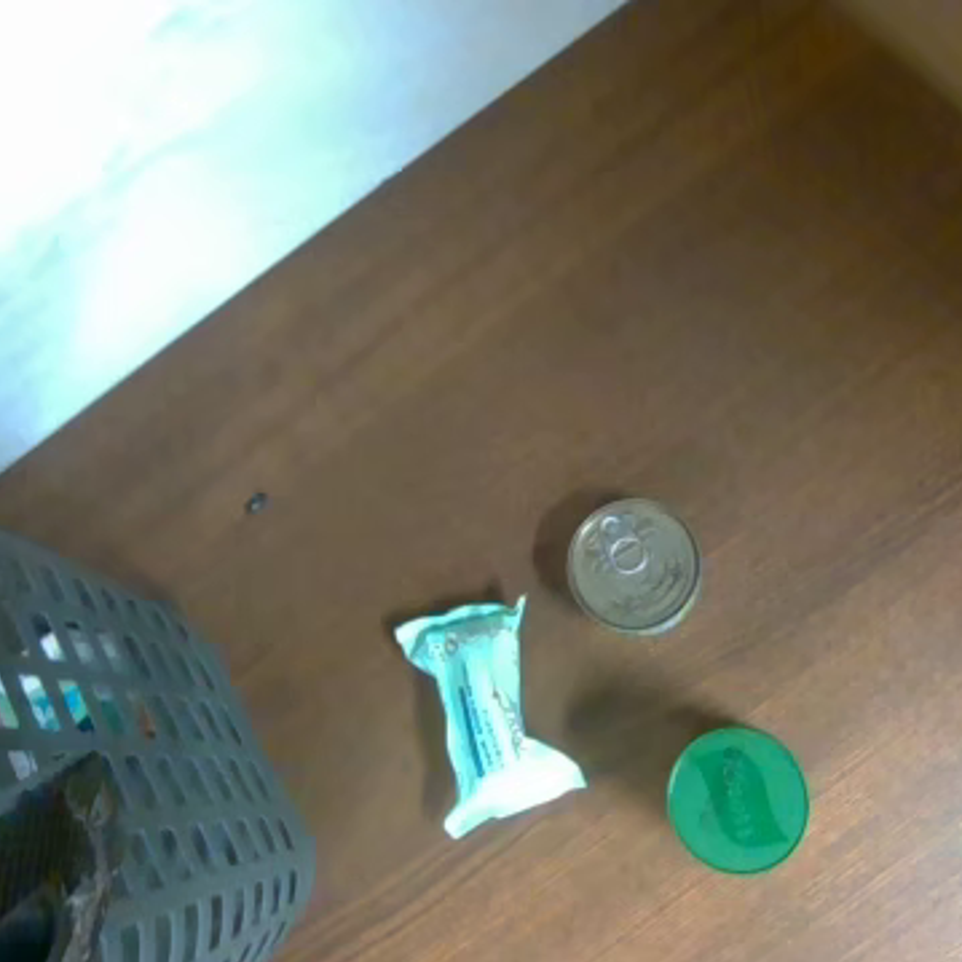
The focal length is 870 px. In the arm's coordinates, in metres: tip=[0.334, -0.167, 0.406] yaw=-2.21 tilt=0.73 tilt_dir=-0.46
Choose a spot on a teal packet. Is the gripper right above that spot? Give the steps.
Teal packet: pixel (515, 773)
Going straight down, the gripper lands at: (684, 750)
Error right in the picture ≈ -0.089 m
Error up in the picture ≈ -0.013 m
Picture right, in the arm's axes = (cos(yaw), sin(yaw)) = (cos(-2.21), sin(-2.21)) = (-0.597, -0.803)
Picture up, in the arm's axes = (-sin(yaw), cos(yaw)) = (0.803, -0.597)
Move = error right × picture right + error up × picture up = -0.089 × (-0.597, -0.803) + (-0.013) × (0.803, -0.597) = (0.043, 0.079) m
New position = tip + move = (0.334, -0.167) + (0.043, 0.079) = (0.377, -0.088) m
Distance to move = √(0.043² + 0.079²) = 0.090 m
Lined up (within 0.02 m)? 0.090 ≥ 0.02, so no
